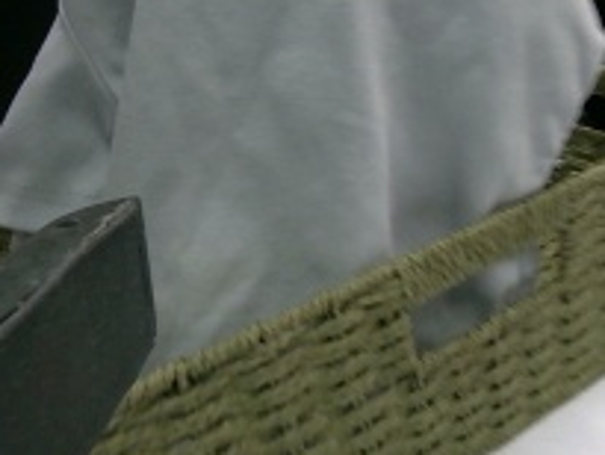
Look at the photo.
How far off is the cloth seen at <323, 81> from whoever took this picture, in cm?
21 centimetres
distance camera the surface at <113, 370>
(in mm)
89 millimetres
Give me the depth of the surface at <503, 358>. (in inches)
11 inches
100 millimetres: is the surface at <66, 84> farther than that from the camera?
Yes
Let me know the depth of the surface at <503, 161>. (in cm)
23 centimetres
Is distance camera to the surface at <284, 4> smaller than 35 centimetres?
Yes
